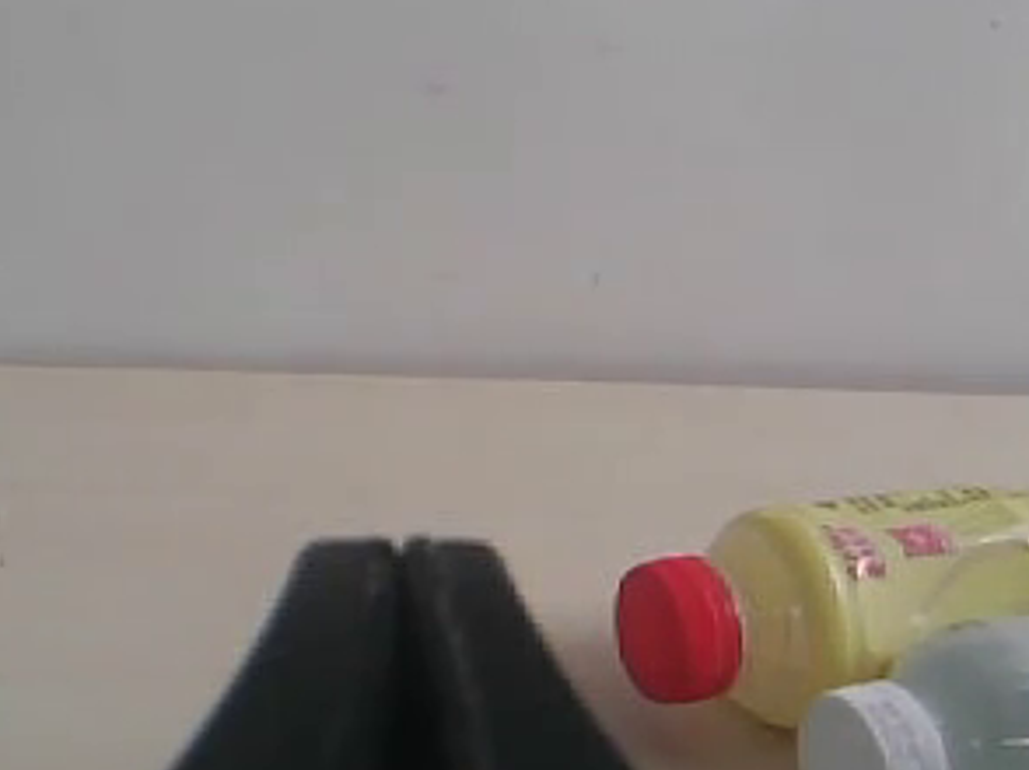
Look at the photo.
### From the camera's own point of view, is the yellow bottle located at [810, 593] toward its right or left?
right

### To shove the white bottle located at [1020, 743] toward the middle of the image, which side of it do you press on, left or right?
right

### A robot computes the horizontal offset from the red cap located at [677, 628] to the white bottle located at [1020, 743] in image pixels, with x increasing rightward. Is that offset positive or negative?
positive

